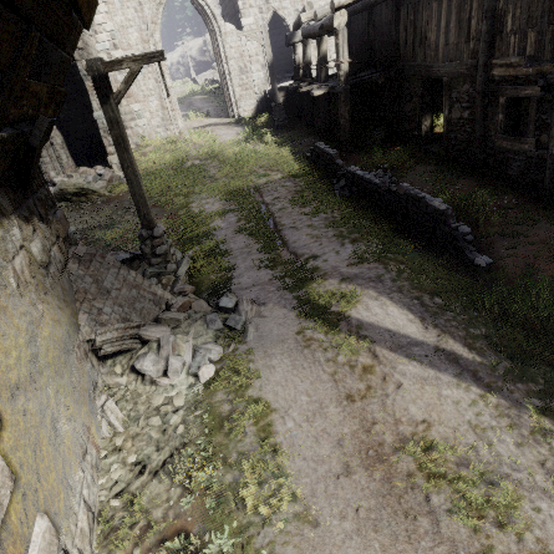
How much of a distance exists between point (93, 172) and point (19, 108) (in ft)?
50.1

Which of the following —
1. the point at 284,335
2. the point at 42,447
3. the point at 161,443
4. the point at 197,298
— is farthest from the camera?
the point at 197,298

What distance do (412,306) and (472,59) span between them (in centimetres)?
815

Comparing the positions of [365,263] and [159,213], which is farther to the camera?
[159,213]

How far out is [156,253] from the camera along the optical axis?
901 centimetres

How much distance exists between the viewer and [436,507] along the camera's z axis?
4172 millimetres

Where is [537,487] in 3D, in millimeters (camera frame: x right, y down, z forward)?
(2567, 2078, 4181)

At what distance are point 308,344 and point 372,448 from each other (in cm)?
199

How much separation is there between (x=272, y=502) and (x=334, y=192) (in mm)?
9429

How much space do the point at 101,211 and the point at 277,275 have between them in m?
9.62

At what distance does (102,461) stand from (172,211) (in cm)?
939

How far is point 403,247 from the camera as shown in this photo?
28.4ft

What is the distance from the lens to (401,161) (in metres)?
13.5

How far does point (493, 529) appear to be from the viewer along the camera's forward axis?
3935 mm

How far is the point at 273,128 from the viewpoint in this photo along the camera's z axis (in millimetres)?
21017

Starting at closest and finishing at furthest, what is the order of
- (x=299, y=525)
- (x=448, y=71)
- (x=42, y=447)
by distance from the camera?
(x=42, y=447) < (x=299, y=525) < (x=448, y=71)

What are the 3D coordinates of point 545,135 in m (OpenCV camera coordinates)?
(6.00, -3.21, 9.17)

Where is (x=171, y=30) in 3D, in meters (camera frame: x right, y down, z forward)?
(-20.59, -47.70, 74.24)

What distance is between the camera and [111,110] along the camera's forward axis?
783cm

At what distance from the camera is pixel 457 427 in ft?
16.0

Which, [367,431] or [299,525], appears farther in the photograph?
[367,431]

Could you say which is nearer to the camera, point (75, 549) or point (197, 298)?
point (75, 549)

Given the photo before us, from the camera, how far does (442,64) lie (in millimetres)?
12031
